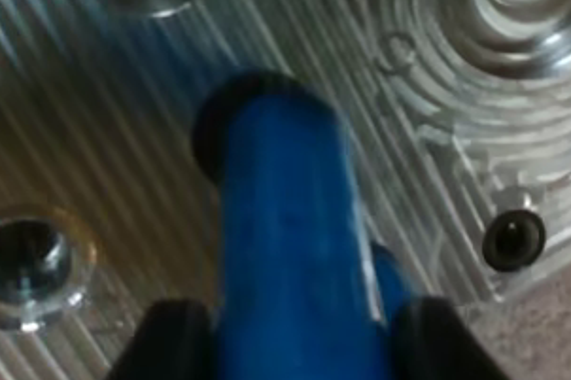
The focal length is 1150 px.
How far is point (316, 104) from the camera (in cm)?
15.7
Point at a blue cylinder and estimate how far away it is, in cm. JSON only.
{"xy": [303, 341], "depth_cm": 9.5}
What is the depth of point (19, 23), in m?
0.148
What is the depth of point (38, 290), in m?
0.160
